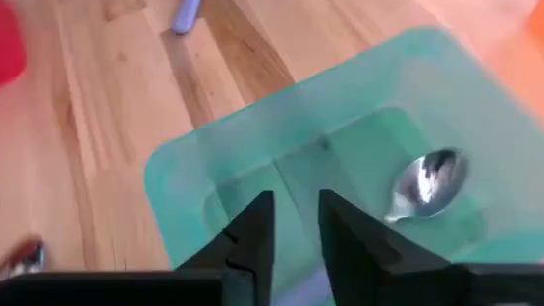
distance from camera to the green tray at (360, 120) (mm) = 239
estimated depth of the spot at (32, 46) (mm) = 294
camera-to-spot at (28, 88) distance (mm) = 274
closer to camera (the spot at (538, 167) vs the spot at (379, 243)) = spot at (379, 243)
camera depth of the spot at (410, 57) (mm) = 197
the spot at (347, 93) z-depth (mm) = 210
